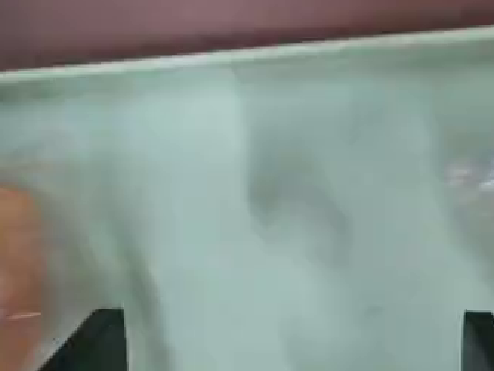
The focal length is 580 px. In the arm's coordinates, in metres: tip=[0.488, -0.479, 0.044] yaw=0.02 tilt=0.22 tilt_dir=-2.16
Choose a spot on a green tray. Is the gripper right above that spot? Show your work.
Green tray: pixel (255, 198)
Where the gripper would land: (322, 241)
Offset right in the image ≈ -0.023 m
Offset up in the image ≈ 0.015 m
Image right, in the arm's axes = (cos(yaw), sin(yaw)) = (cos(0.02), sin(0.02)) = (1.000, 0.020)
Image up, in the arm's axes = (-sin(yaw), cos(yaw)) = (-0.020, 1.000)
Move = offset right · image right + offset up · image up = -0.023 · (1.000, 0.020) + 0.015 · (-0.020, 1.000) = (-0.023, 0.015) m
Goal = tip + move = (0.488, -0.479) + (-0.023, 0.015) = (0.465, -0.464) m
Distance to move = √((-0.023)² + 0.015²) = 0.027 m
Lined up (within 0.02 m)? 0.027 ≥ 0.02, so no
